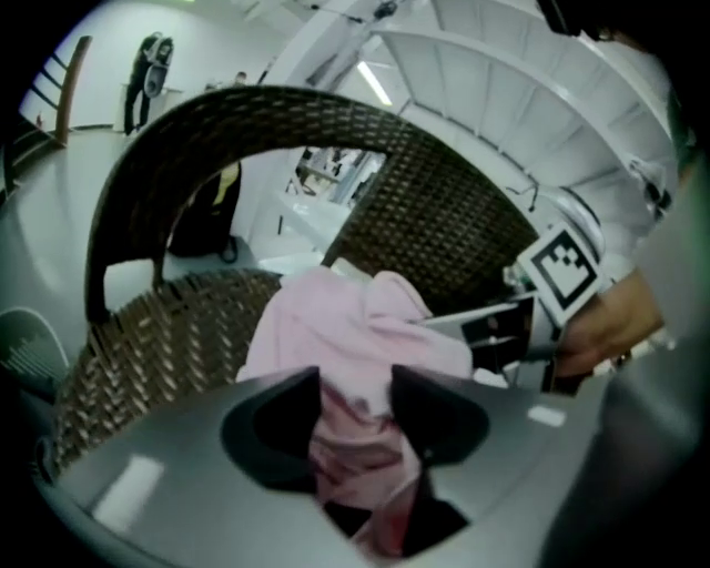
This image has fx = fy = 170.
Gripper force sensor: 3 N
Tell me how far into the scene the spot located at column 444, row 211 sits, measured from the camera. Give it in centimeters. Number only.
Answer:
23.1
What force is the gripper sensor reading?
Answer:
3 N
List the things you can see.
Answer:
Woven chair, cloth, gripper jaws, square marker, hand, people, staircase
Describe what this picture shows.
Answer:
A wide-angle gripper view shows a pink cloth between dark jaws at a brown woven chair, with a hand and a black-and-white marker on the right and a bright room behind.
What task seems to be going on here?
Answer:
Handling a cloth with grippers
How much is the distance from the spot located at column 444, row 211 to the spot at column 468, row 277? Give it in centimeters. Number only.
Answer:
12.0
